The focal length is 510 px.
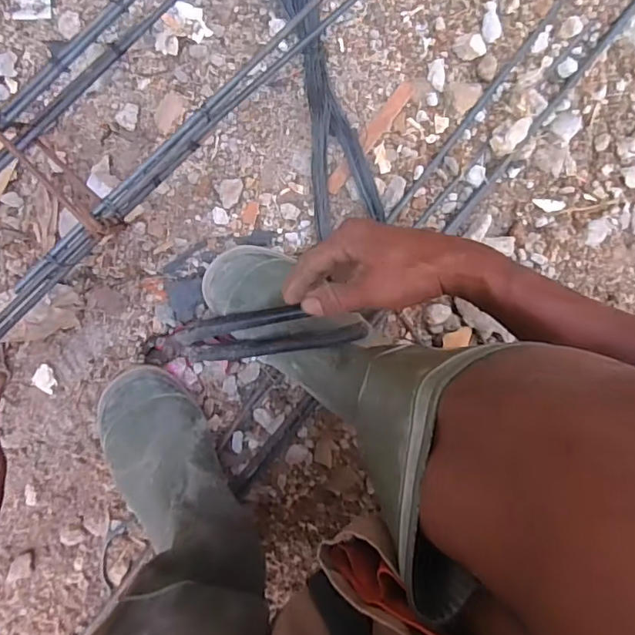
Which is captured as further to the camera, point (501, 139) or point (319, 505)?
point (319, 505)

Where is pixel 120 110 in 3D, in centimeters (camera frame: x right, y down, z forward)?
(-20.6, -21.7, 49.6)

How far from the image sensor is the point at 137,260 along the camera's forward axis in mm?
523

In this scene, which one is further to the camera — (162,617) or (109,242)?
(109,242)

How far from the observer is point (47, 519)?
56.5cm

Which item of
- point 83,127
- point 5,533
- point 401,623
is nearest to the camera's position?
point 401,623

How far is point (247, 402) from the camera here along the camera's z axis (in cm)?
57.6

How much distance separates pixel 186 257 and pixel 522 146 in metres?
0.39

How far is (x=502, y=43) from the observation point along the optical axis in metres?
0.53

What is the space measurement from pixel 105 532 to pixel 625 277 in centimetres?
65.2

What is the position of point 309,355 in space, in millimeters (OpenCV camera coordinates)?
(-8, 32, 486)

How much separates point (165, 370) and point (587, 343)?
400 mm

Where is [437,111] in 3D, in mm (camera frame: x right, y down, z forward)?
(132, -229, 531)

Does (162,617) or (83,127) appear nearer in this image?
(162,617)

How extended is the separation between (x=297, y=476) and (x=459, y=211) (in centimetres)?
34.8

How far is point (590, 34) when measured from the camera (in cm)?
53.2

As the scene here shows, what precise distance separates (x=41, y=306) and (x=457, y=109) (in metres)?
0.48

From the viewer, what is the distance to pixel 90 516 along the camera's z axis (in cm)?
57.2

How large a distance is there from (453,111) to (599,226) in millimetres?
222

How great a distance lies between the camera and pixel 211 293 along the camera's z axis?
0.50 m

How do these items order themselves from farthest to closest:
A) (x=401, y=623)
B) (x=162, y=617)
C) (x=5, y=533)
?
(x=5, y=533) > (x=162, y=617) > (x=401, y=623)

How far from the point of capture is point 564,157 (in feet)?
1.85

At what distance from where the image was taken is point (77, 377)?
21.39 inches
